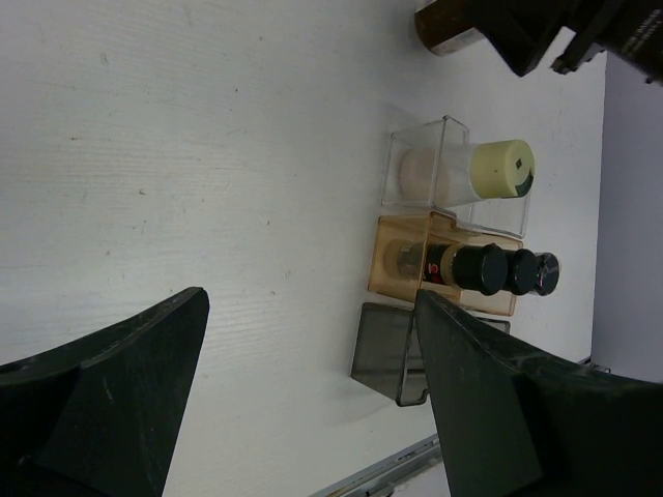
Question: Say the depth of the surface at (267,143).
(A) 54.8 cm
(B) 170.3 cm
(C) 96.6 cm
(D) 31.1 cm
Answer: (D) 31.1 cm

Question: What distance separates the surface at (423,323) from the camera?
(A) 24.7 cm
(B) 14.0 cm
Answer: (B) 14.0 cm

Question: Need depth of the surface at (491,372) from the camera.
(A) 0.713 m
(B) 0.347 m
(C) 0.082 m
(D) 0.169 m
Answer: (C) 0.082 m

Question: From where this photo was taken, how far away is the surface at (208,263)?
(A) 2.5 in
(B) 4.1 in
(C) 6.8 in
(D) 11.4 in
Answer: (D) 11.4 in

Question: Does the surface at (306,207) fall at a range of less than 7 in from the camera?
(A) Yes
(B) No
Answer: (B) No

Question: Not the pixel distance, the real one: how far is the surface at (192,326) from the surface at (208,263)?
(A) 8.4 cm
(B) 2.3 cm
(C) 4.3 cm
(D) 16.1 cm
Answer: (D) 16.1 cm

